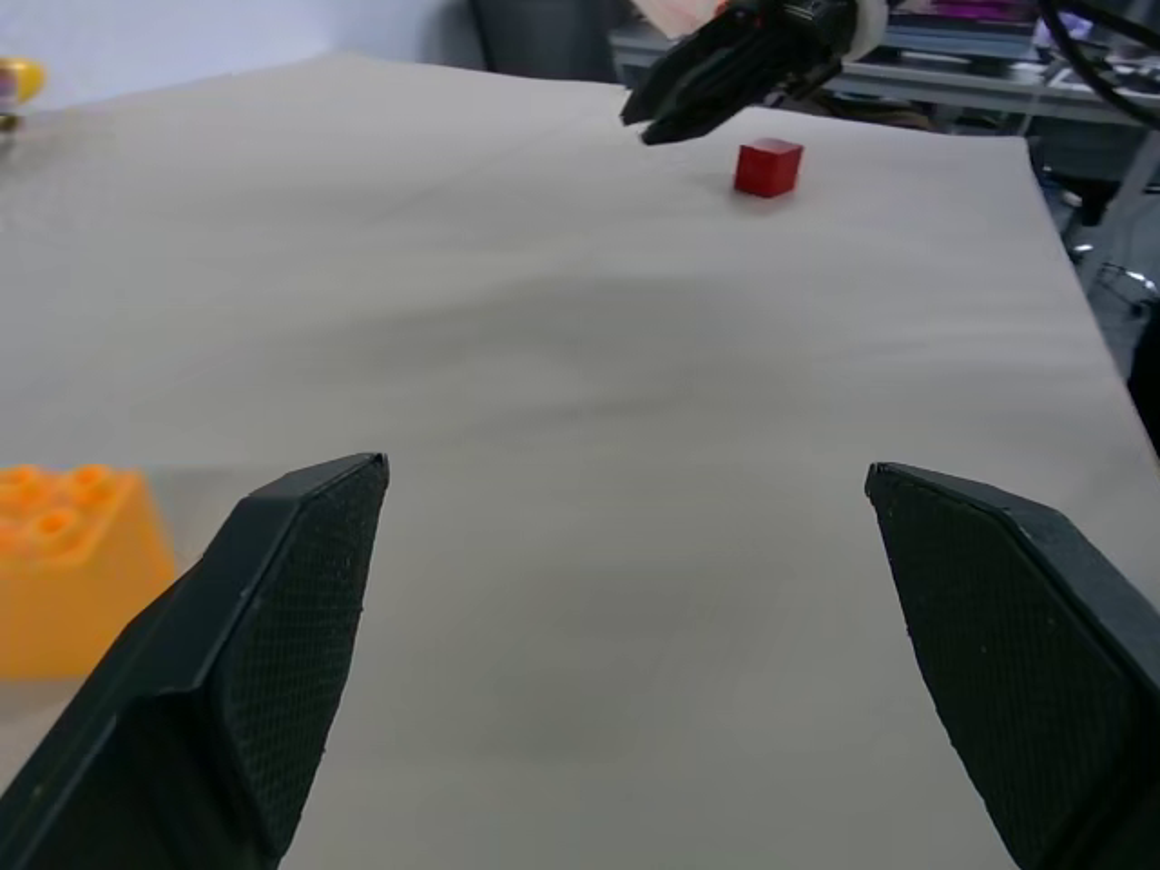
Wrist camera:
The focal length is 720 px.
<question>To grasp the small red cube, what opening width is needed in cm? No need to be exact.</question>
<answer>4 cm.</answer>
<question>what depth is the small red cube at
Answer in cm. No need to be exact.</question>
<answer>48 cm.</answer>
